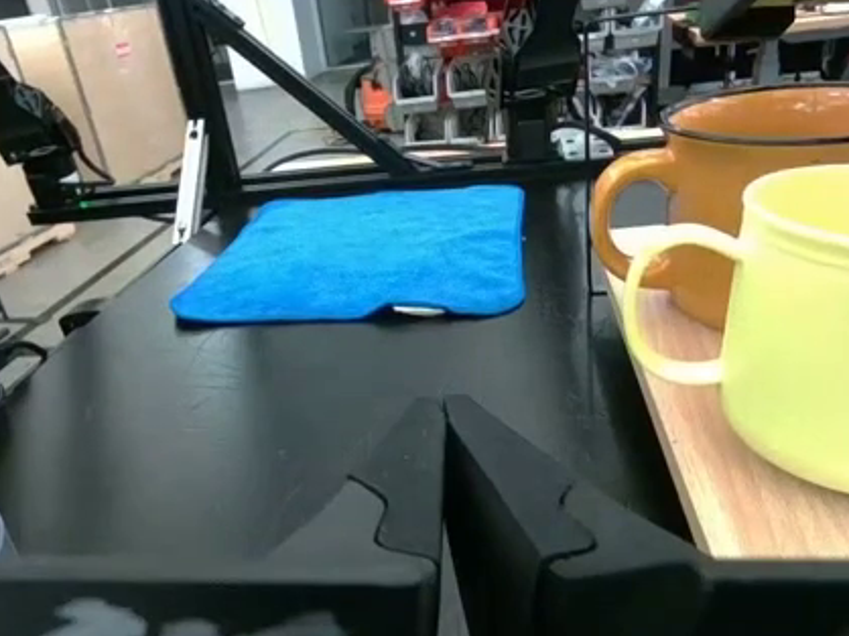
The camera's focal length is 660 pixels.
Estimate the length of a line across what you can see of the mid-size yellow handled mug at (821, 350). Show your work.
Physical size ≈ 11.2 cm
Endpoints: (821, 167), (821, 484)
Size in the image = 484 − 167 = 317 px
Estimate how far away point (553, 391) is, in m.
0.36
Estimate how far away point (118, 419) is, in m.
0.40
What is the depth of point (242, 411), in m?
0.39
